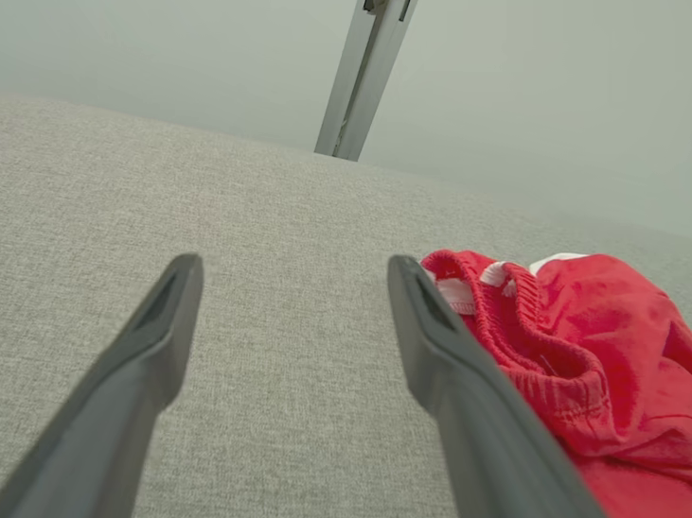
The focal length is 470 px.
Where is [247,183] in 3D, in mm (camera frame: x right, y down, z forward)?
(-74, -57, 340)

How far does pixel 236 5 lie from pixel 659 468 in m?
0.644

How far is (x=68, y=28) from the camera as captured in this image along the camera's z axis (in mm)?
568

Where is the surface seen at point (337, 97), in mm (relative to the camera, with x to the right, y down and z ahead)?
(-13, -250, 708)

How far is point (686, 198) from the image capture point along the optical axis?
37.12 inches

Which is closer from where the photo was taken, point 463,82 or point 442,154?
point 463,82

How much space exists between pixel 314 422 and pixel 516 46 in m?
0.687

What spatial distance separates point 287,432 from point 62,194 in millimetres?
200

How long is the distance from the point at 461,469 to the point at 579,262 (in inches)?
10.56

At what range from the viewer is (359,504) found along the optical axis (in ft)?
0.604

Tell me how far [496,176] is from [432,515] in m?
0.731

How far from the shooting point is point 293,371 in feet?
0.717

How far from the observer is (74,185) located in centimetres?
27.4

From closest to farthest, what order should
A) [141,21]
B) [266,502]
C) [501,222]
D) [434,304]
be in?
[434,304] → [266,502] → [501,222] → [141,21]

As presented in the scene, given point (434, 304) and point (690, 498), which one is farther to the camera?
point (690, 498)

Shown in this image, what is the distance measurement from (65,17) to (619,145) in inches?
35.32

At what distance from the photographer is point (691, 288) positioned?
43.7 cm

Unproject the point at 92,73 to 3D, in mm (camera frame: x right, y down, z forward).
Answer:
(-363, -269, 608)

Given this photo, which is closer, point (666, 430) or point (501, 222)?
point (666, 430)

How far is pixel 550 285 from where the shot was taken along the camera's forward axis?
0.280 m

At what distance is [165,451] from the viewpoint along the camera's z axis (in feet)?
0.563

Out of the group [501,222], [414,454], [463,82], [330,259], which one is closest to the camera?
[414,454]

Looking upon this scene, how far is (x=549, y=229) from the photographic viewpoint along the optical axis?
1.462 ft
